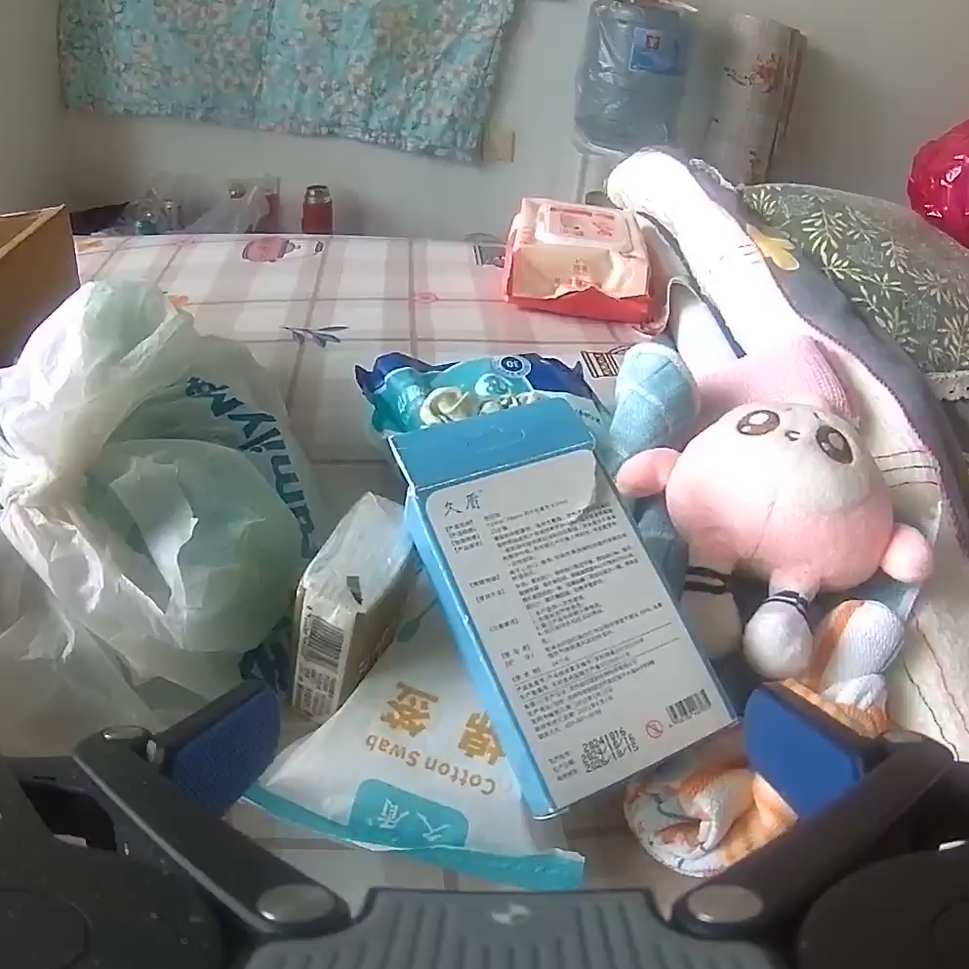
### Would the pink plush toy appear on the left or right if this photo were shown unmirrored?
right

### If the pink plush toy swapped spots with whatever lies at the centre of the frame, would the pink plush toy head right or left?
left

